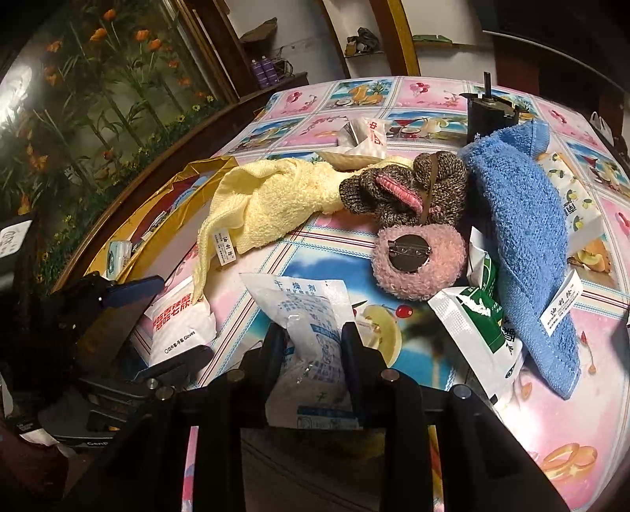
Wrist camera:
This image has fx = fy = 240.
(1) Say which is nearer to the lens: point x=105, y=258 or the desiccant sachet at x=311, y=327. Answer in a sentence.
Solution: Of point x=105, y=258 and the desiccant sachet at x=311, y=327, the one in front from the camera's view is the desiccant sachet at x=311, y=327.
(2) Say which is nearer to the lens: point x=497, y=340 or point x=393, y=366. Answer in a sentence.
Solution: Of point x=497, y=340 and point x=393, y=366, the one in front from the camera's view is point x=497, y=340.
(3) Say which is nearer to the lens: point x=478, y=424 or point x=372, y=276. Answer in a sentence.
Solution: Of point x=478, y=424 and point x=372, y=276, the one in front from the camera's view is point x=478, y=424.
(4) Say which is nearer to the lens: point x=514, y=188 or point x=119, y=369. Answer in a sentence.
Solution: Of point x=514, y=188 and point x=119, y=369, the one in front from the camera's view is point x=514, y=188.
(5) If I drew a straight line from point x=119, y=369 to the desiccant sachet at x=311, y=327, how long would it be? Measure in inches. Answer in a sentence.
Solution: The real-world distance between point x=119, y=369 and the desiccant sachet at x=311, y=327 is approximately 8.4 inches.
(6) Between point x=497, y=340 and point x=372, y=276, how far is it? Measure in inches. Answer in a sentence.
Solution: The direct distance between point x=372, y=276 and point x=497, y=340 works out to 3.3 inches.
